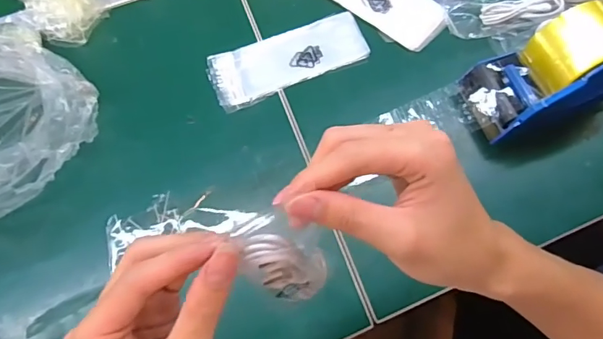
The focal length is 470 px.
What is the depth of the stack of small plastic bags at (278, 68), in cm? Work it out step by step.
Endpoints: (213, 87), (363, 36)
True size: about 17.8 cm
Size in pixels = sqrt((363 - 213)^2 + (87 - 36)^2) = 158 px
Distance = focal length * true size / size in pixels = 470 * 17.8 / 158 = 52.9 cm
